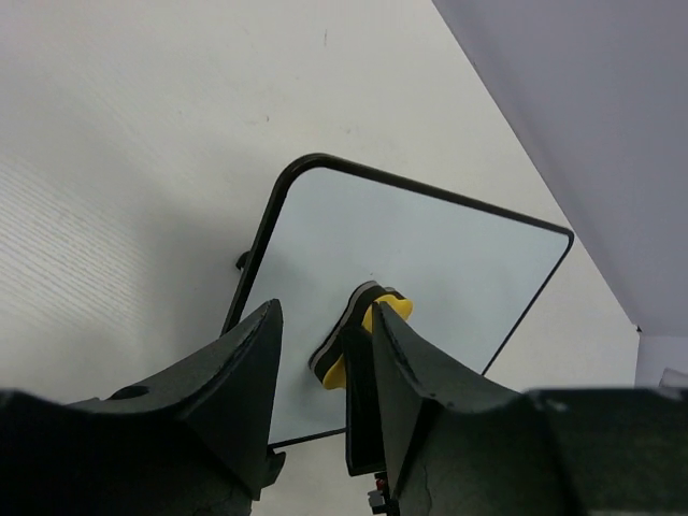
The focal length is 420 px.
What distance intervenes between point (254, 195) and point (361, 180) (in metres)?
0.148

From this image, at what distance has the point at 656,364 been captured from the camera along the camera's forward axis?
905mm

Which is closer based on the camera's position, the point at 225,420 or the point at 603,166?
the point at 225,420

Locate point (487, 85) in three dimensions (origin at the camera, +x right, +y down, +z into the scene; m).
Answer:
(0.207, -0.251, 0.595)

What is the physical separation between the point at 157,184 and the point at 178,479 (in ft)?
0.861

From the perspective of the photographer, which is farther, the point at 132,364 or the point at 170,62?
the point at 170,62

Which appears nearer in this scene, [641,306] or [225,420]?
[225,420]

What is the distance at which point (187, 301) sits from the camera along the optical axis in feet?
0.966

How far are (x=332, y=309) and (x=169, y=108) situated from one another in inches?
7.34

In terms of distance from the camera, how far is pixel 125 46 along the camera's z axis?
0.282m

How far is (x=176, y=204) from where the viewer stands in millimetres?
296

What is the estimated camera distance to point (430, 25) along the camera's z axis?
50.8cm

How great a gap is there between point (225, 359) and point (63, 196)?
0.731 ft

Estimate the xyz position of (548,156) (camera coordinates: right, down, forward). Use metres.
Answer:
(0.328, -0.169, 0.665)

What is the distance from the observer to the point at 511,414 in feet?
0.112

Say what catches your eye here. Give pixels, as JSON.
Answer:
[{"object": "yellow bone-shaped eraser", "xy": [401, 305]}]

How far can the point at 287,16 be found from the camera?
0.372 m

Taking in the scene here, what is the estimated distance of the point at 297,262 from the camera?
0.722ft
